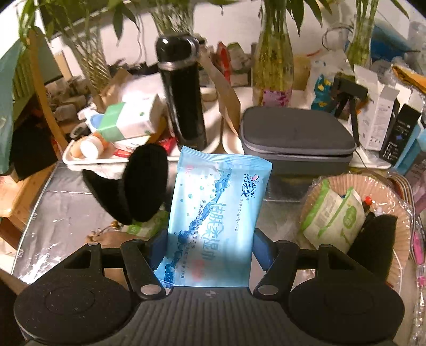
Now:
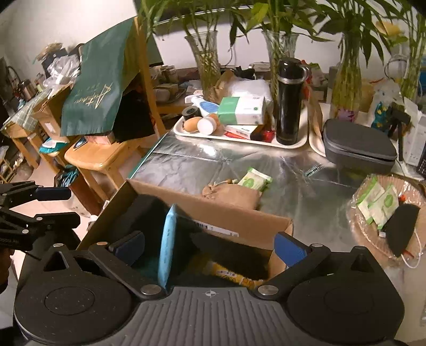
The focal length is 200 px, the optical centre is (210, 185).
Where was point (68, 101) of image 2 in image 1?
out of view
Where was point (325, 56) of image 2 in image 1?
[246, 32]
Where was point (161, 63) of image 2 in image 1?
[61, 76]
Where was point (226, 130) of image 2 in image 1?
[117, 148]
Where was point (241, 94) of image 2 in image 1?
[129, 97]
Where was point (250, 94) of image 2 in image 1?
[141, 95]
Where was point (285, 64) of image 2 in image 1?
[165, 41]
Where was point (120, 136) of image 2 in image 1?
[22, 173]
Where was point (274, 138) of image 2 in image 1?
[175, 148]
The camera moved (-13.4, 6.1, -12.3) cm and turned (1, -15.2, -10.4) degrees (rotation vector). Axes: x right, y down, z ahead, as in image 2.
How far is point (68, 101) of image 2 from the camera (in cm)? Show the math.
Match in image 1: out of view, so can't triangulate
Estimated depth: about 76.8 cm
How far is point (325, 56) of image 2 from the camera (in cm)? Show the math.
Match in image 1: (246, 32)
Lens distortion: too large to triangulate
Estimated depth: about 75.7 cm
